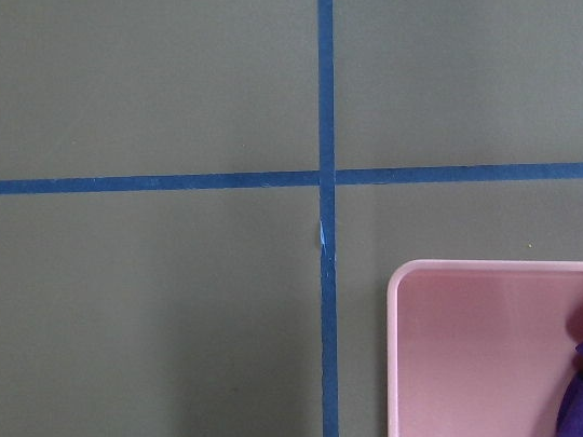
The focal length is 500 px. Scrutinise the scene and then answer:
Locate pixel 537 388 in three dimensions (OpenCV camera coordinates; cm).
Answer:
(15.1, 10.5, 30.4)

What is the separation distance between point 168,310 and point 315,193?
0.414 ft

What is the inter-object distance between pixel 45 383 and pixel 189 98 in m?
0.22

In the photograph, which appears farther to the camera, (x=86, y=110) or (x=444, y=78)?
(x=86, y=110)

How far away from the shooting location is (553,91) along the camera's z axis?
1.037ft

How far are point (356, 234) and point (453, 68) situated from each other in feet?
0.41

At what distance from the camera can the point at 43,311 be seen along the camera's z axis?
0.35 metres

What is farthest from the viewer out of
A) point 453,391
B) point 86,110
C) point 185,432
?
point 86,110

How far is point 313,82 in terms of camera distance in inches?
13.18

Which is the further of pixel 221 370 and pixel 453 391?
pixel 221 370

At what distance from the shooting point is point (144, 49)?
0.35 meters

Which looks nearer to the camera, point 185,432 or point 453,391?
point 453,391

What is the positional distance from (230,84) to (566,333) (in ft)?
0.88

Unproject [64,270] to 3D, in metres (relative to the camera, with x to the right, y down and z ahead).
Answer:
(-0.157, 0.036, 0.347)

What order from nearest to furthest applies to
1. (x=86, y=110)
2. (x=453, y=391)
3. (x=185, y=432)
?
1. (x=453, y=391)
2. (x=185, y=432)
3. (x=86, y=110)

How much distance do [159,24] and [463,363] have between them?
0.998 feet

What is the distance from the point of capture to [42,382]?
1.128 ft

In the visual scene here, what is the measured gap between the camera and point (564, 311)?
305 millimetres

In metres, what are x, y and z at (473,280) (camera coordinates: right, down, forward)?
(0.114, 0.039, 0.313)

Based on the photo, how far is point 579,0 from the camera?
0.32 m

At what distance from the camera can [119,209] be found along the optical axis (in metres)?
0.34

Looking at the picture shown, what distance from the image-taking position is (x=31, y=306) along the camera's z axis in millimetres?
348

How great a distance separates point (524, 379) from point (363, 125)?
0.19 m
